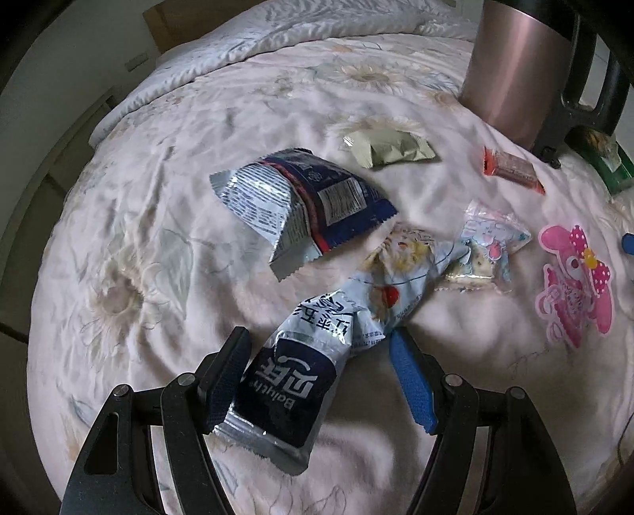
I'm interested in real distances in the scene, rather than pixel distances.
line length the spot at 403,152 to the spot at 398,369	14.0cm.
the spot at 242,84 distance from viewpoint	29.9cm.
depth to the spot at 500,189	14.5cm.
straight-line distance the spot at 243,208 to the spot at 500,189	18.9cm.
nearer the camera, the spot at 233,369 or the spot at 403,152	The spot at 233,369.
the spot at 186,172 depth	18.7cm.
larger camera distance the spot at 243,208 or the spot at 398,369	The spot at 243,208.
